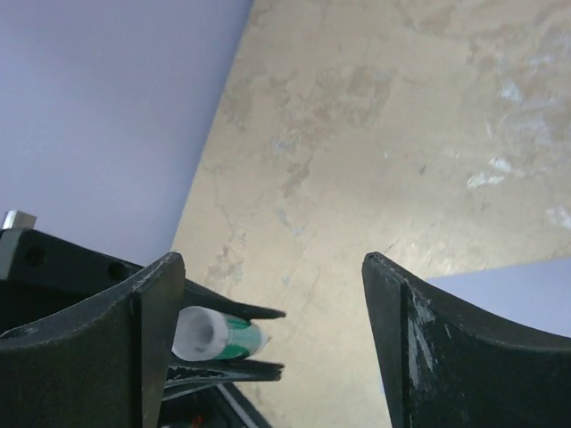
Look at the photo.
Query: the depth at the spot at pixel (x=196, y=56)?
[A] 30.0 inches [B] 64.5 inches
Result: [A]
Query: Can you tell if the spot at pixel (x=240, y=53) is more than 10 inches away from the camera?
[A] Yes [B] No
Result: [A]
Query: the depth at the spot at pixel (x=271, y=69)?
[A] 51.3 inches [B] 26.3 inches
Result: [B]
